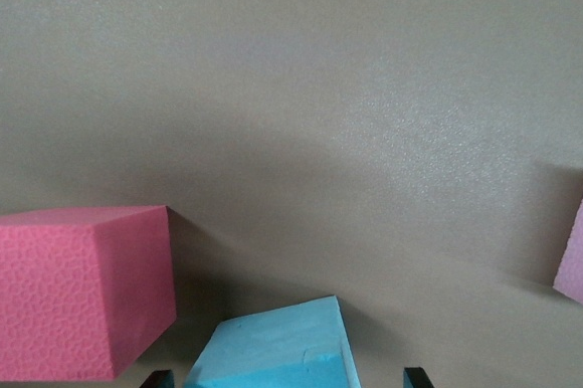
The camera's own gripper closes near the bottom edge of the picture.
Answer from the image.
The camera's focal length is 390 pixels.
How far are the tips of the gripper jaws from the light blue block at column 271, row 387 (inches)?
roughly 1 in

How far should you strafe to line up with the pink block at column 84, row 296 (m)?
0.07 m left, roughly.

